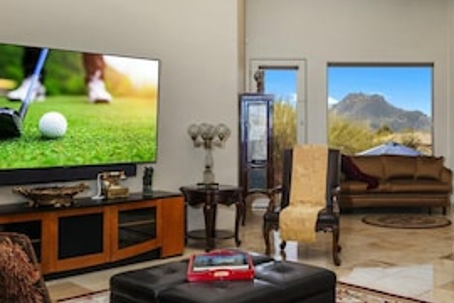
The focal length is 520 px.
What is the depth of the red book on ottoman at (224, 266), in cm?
257.4
